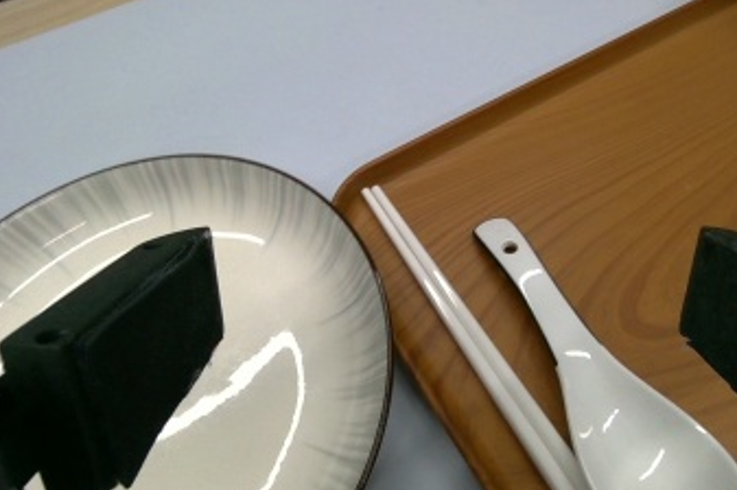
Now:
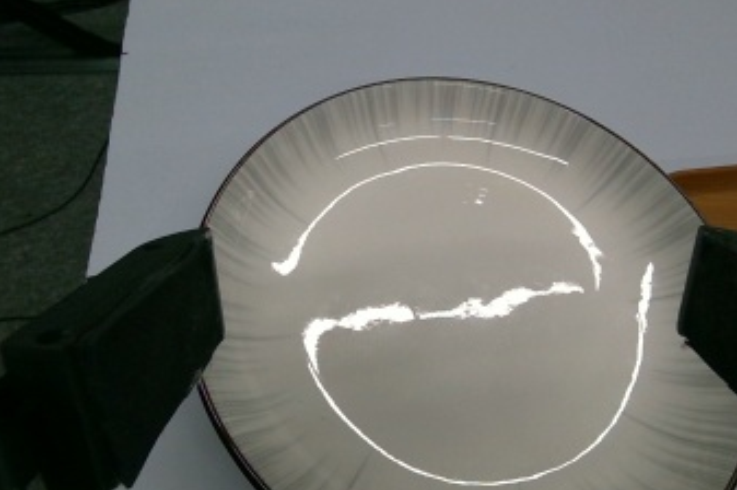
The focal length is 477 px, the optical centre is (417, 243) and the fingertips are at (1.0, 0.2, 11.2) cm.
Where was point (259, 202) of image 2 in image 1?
out of view
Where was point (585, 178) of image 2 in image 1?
[263, 212]
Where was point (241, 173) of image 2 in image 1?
out of view
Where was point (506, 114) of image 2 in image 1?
[170, 180]
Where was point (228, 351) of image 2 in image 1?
out of view
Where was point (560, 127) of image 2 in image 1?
[222, 175]
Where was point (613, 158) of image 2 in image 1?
[274, 189]
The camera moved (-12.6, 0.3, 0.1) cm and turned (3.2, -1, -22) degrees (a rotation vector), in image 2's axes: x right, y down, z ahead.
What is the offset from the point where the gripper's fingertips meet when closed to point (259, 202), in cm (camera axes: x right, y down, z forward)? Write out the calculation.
Match in image 1: out of view, so can't triangulate
Depth by eye ≈ 16.8 cm
Right of the camera = (x - centre x) × depth / focal length = (259 - 417) × 16.8 / 477 = -5.6 cm
Down from the camera = (y - centre y) × depth / focal length = (202 - 243) × 16.8 / 477 = -1.4 cm
Offset = (right, down, depth) - fingertips = (-5.6, -1.4, 16.8) - (1.0, 0.2, 11.2) = (-6.6, -1.6, 5.6) cm
Between the fingers? no
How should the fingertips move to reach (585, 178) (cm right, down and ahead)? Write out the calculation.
Match in image 1: (263, 212)
Lens distortion: small
Corrected for the turn = (263, 212) rotated by (-3.2, 1, 22) degrees = (290, 185)
Parallax in x = 290 - 585 = -295 px
Pixels from centre = 290 - 417 = -127 px
Depth = (focal length × move right - pixels from centre × move ahead) / parallax = (477 × (-12.6) - (-127) × 0.1) / (-295) = (-6010.2 - (-12.7)) / (-295) = -5997.5 / (-295) = 20.3 cm
Right of the camera = (x - centre x) × depth / focal length = (585 - 417) × 20.3 / 477 = 7.1 cm
Down from the camera = (y - centre y) × depth / focal length = (178 - 243) × 20.3 / 477 = -2.8 cm
Offset = (right, down, depth) - fingertips = (7.1, -2.8, 20.3) - (1.0, 0.2, 11.2) = (6.1, -3.0, 9.1) cm
Between the fingers? no
